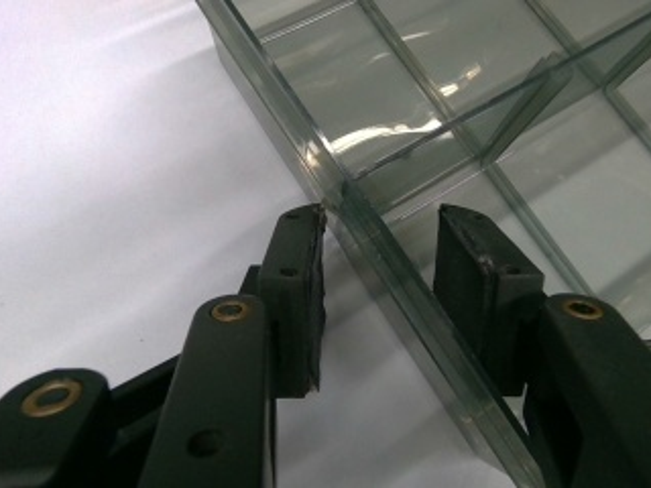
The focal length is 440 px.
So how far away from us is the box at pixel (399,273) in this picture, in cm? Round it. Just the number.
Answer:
7
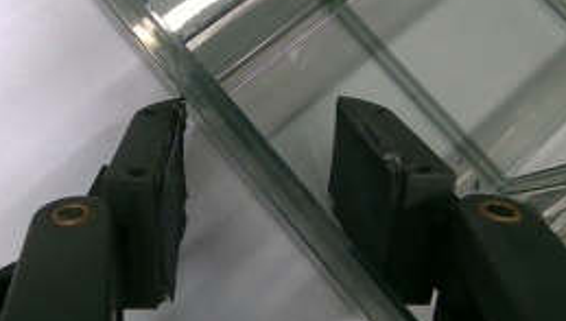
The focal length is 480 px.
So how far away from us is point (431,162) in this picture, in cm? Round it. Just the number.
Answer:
7
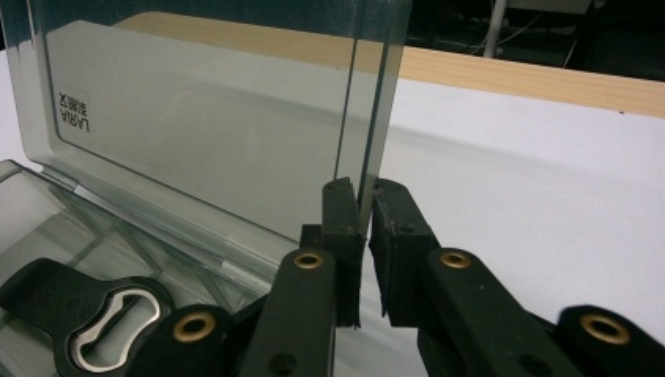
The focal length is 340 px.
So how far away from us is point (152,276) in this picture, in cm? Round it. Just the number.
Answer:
17
